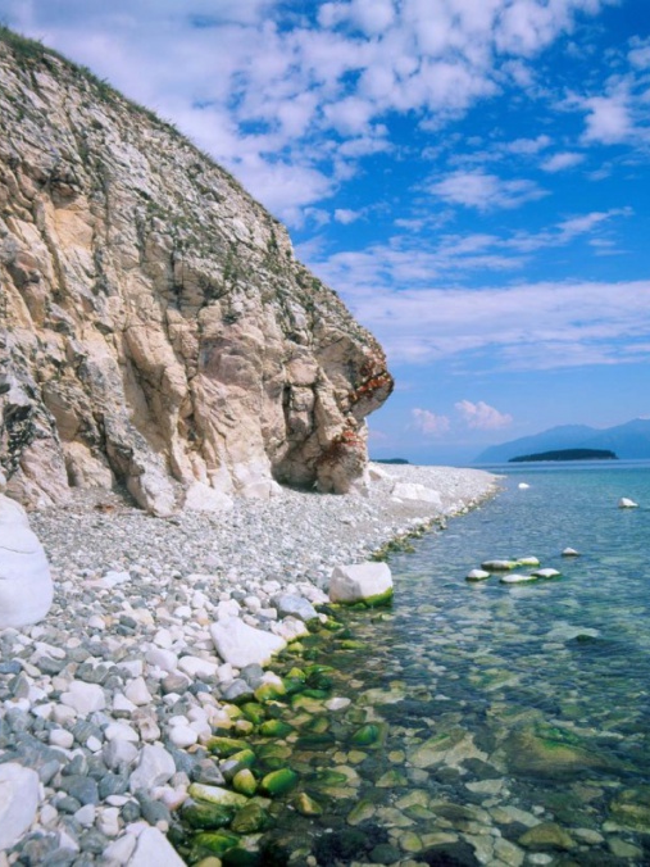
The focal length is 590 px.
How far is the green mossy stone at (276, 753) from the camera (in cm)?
648.0
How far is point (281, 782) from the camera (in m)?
5.812
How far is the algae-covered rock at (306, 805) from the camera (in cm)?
546.9
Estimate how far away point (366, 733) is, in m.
6.816
